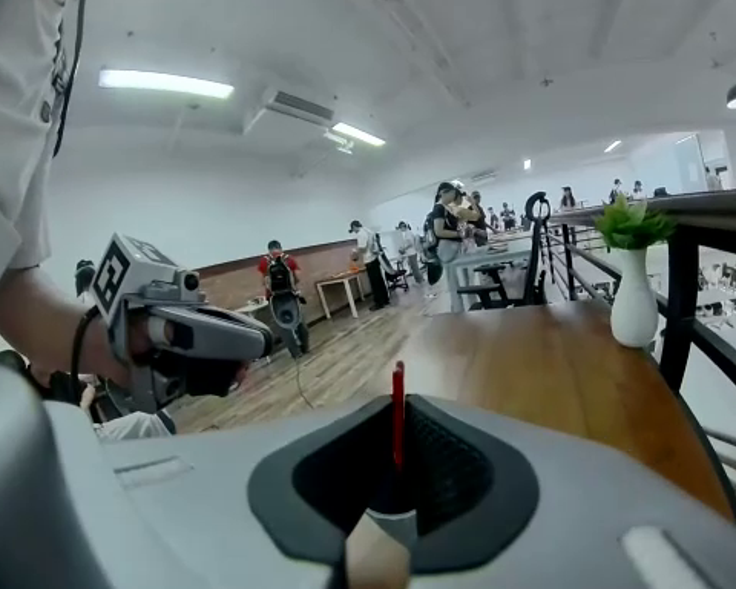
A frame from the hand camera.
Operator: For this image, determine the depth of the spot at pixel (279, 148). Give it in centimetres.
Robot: The camera is 344.7 cm from the spot at pixel (279, 148).
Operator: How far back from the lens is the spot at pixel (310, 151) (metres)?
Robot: 3.768 m.
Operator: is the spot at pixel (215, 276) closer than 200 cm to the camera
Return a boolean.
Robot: false
